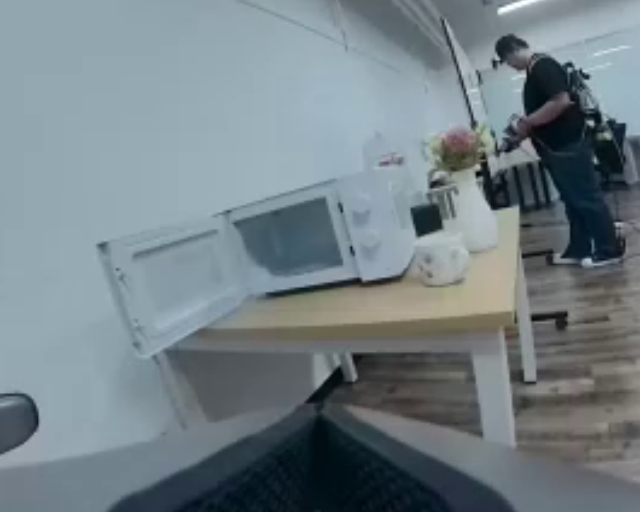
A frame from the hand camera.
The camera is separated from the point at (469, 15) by 14.7 feet.
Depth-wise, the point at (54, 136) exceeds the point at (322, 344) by 0.8 feet.
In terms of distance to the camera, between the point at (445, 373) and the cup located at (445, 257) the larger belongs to the point at (445, 373).
